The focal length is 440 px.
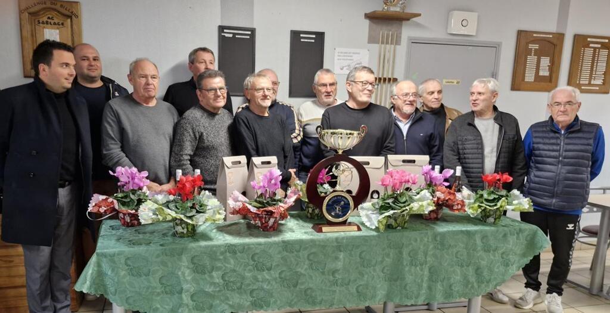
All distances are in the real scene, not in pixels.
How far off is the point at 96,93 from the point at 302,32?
6.03 ft

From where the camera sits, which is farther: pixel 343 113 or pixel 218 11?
pixel 218 11

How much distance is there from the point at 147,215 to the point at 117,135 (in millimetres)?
913

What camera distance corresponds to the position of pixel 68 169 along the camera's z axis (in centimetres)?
247

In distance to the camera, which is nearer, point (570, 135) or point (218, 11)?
point (570, 135)

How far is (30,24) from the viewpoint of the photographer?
342 centimetres

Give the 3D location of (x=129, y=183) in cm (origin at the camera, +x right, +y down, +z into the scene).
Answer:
(-82, 13, 206)

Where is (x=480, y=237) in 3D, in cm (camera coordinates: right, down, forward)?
(88, 41, 221)

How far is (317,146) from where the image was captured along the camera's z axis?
3.27 meters

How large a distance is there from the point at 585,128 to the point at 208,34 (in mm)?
2948

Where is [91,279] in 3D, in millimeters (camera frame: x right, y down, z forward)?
(-858, 495, 1769)

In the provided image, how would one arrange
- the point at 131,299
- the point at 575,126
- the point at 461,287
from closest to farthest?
1. the point at 131,299
2. the point at 461,287
3. the point at 575,126

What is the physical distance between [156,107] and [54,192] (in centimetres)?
75

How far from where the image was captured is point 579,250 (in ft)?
15.0

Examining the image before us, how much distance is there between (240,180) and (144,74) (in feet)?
3.18

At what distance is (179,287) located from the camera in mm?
1863

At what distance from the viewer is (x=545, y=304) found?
3070mm

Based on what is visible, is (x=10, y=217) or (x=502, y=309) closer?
(x=10, y=217)

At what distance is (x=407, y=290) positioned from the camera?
2.15 meters

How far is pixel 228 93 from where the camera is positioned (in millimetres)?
3553

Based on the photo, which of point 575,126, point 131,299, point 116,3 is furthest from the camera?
point 116,3

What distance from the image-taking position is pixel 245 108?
2.74 meters

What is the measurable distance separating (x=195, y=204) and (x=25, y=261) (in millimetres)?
1244
